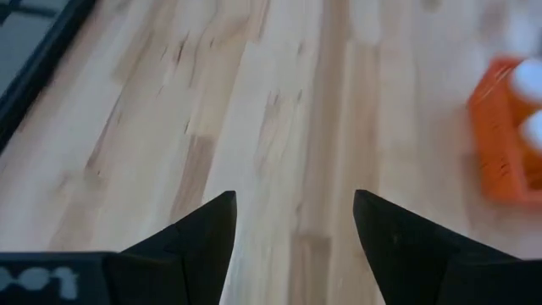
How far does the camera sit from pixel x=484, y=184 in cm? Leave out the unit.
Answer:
28.5
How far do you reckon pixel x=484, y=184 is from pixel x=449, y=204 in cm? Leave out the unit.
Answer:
4.9
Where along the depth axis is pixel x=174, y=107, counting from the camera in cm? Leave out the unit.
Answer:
31.8
